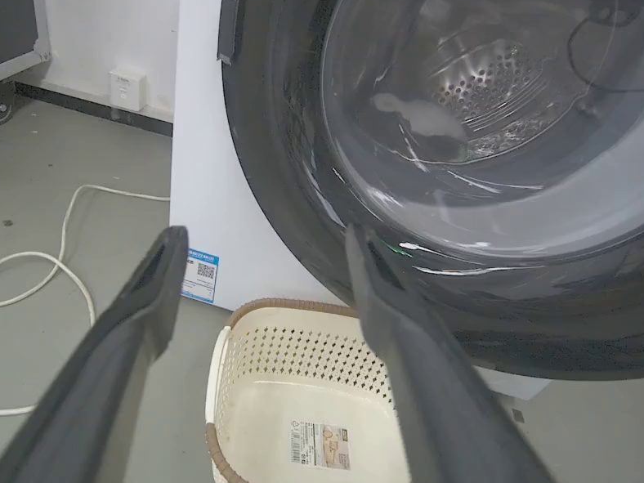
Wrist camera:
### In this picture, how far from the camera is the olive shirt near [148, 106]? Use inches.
Not in view

### Depth of the point at [551, 26] from the viewer? Use inches.
15.2 inches

### Give a pixel on a door, and its distance along the optical axis in inches.
[275, 132], 16.5 inches

